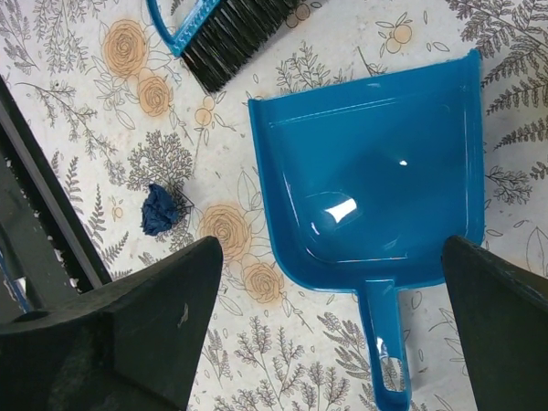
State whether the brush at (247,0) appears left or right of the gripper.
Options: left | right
left
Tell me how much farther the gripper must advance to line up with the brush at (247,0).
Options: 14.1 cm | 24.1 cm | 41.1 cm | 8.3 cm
14.1 cm
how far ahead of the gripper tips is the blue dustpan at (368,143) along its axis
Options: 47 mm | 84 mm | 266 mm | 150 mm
84 mm
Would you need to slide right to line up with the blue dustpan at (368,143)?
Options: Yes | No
Yes
